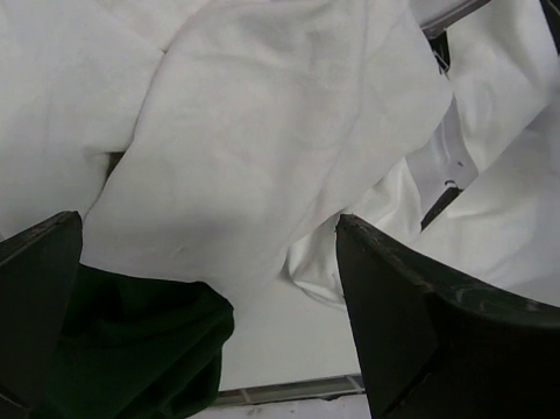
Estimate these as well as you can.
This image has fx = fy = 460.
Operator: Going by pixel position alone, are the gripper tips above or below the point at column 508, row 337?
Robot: above
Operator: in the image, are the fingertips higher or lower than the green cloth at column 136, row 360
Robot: higher
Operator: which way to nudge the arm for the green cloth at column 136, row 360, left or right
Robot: left
